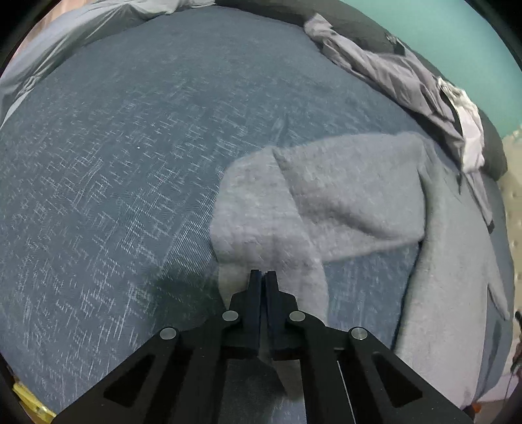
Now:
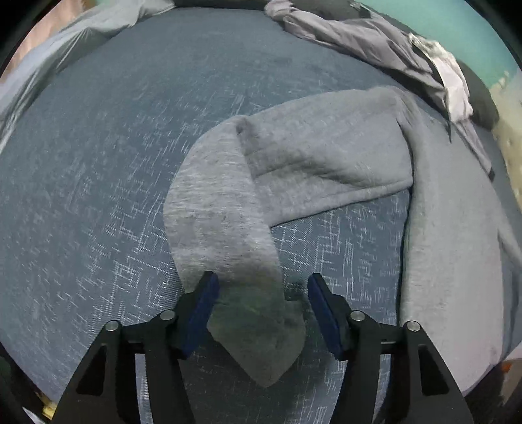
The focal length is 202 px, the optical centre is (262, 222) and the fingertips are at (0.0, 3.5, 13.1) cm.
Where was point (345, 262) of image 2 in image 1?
[356, 309]
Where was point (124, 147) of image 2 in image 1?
[150, 151]
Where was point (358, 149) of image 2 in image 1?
[384, 200]
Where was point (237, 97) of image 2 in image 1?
[277, 121]
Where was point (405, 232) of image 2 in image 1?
[409, 283]
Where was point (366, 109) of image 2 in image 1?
[395, 158]
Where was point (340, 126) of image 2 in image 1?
[371, 174]
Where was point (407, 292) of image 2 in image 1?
[402, 340]
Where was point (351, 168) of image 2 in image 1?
[376, 219]
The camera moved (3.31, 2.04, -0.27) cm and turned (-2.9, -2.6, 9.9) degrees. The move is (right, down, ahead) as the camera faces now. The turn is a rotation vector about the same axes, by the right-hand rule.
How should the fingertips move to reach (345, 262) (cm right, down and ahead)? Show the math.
Match in image 1: (356, 309)
Lens distortion: too large to triangulate
Depth ≈ 15.4 cm
Right of the camera ≈ 6.8 cm
Down from the camera ≈ 3.2 cm
Offset = (right, down, depth) − fingertips = (6.8, 3.2, 15.4) − (0.0, 3.5, 13.1) = (6.8, -0.3, 2.3) cm
If I closed now, would that point be between the fingertips? no
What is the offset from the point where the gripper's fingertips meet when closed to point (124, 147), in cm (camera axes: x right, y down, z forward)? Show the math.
Match in image 1: (150, 151)
Lens distortion: too large to triangulate
Depth ≈ 14.8 cm
Right of the camera ≈ -13.1 cm
Down from the camera ≈ -7.1 cm
Offset = (right, down, depth) − fingertips = (-13.1, -7.1, 14.8) − (0.0, 3.5, 13.1) = (-13.1, -10.6, 1.7) cm
If I closed now, would that point be between the fingertips? no
